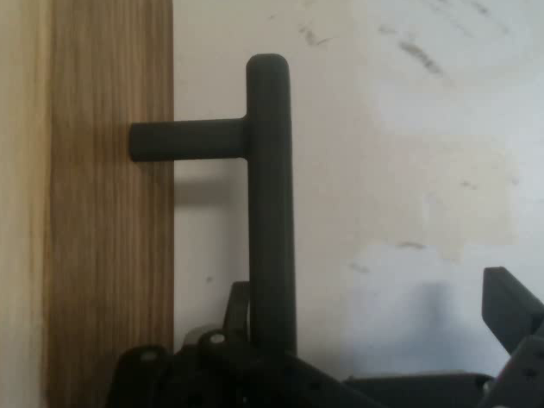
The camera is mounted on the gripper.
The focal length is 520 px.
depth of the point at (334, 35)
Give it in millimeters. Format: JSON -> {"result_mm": 243}
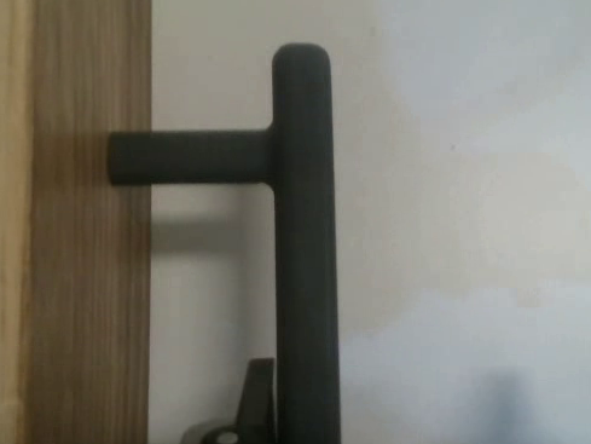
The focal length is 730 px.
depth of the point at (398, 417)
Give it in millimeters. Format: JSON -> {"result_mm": 238}
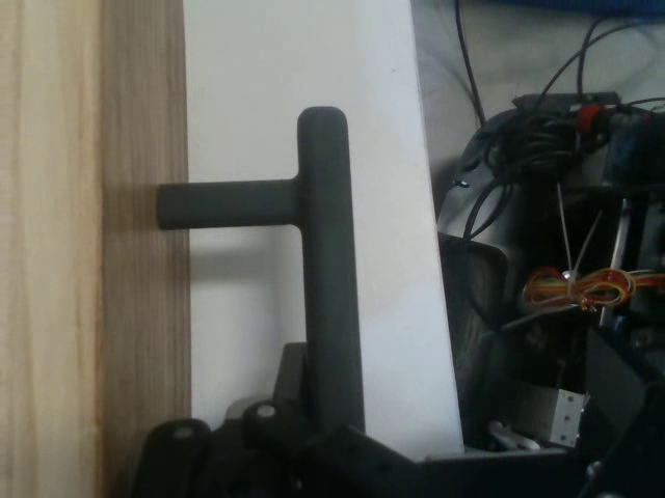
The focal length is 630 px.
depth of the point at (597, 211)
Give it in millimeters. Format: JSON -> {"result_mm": 541}
